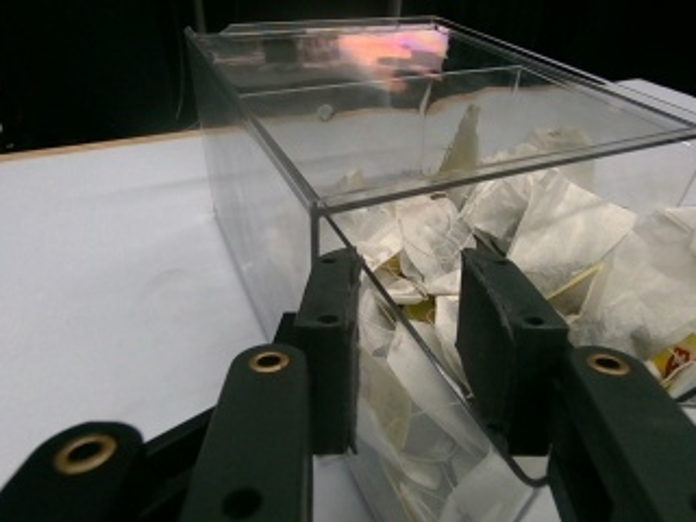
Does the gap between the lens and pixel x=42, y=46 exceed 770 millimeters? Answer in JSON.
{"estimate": true}
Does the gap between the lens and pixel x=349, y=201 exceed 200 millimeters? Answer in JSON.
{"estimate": false}
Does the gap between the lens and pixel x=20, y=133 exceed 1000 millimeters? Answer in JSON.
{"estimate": true}
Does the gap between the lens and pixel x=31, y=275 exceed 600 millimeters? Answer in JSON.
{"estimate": false}
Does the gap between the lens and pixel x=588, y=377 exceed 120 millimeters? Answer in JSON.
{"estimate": false}
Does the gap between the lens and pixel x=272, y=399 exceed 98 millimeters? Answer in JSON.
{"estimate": false}
